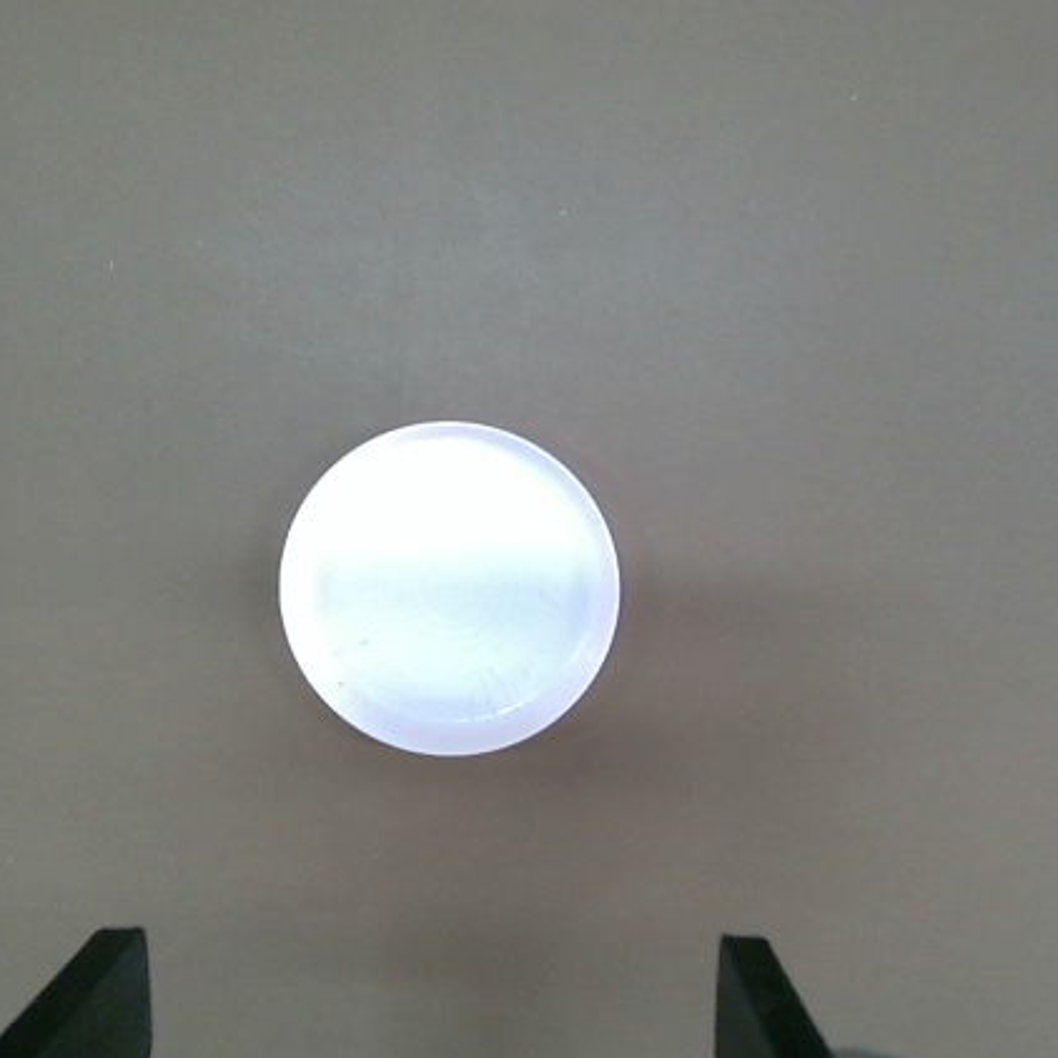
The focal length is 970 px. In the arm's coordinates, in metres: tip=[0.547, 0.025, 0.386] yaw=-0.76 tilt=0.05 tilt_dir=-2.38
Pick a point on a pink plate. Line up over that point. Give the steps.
Pink plate: at (450, 620)
Spot straight below the gripper: (480, 596)
Gap right in the image ~ -0.017 m
Gap up in the image ~ -0.014 m
Image right, in the arm's axes = (cos(yaw), sin(yaw)) = (cos(-0.76), sin(-0.76)) = (0.725, -0.689)
Image up, in the arm's axes = (-sin(yaw), cos(yaw)) = (0.689, 0.725)
Move = gap right * image right + gap up * image up = -0.017 * (0.725, -0.689) + (-0.014) * (0.689, 0.725) = (-0.022, 0.002) m
Target = tip + move = (0.547, 0.025) + (-0.022, 0.002) = (0.525, 0.027) m
Length of the move = sqrt((-0.022)**2 + 0.002**2) = 0.022 m
Already lined up (within 0.02 m)? 0.022 >= 0.02, so no
